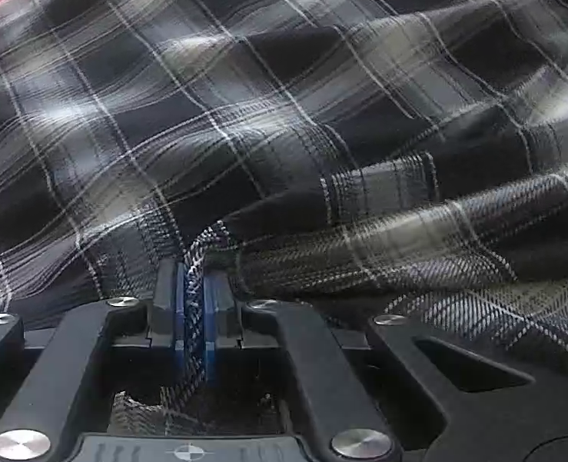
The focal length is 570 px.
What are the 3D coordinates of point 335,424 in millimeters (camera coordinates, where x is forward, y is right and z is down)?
(72, 7, 25)

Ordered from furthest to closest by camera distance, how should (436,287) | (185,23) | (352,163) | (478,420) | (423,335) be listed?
(185,23)
(352,163)
(436,287)
(423,335)
(478,420)

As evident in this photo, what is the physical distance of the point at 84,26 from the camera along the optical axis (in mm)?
246

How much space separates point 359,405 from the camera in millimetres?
76

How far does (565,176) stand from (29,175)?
0.184 meters

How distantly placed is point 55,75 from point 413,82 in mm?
153

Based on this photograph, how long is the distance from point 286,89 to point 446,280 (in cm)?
9.2

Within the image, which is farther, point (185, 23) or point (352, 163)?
point (185, 23)

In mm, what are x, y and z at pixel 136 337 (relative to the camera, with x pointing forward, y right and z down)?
(102, -27, 20)

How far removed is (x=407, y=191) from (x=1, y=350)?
124mm

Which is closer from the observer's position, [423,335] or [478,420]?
[478,420]

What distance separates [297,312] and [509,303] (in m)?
0.072

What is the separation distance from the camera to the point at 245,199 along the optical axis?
0.178 metres

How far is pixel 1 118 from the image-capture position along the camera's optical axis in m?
0.215

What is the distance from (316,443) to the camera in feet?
0.230

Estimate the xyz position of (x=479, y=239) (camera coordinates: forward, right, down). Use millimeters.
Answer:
(157, 56, 4)

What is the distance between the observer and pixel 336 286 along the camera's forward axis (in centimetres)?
15.4

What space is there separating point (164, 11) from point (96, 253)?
0.412ft

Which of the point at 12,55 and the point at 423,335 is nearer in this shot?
the point at 423,335

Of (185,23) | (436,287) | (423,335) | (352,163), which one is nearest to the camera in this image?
(423,335)

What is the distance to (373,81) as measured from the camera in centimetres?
19.5

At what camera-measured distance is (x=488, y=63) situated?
0.192 meters

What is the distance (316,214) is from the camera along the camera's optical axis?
6.64 inches
